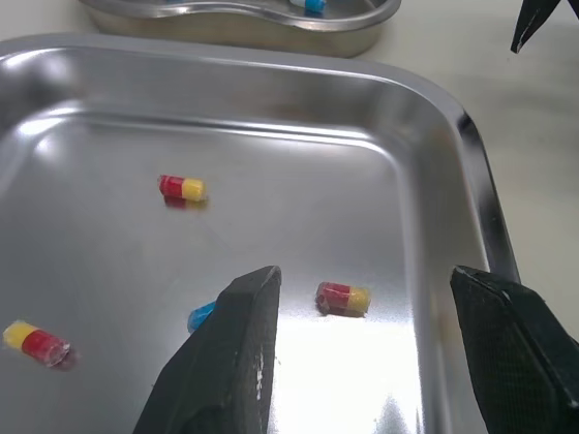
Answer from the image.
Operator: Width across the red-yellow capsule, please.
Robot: 1.1 centimeters
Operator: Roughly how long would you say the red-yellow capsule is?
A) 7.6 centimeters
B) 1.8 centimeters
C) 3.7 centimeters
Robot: B
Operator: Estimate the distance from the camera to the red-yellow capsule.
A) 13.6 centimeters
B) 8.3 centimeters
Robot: A
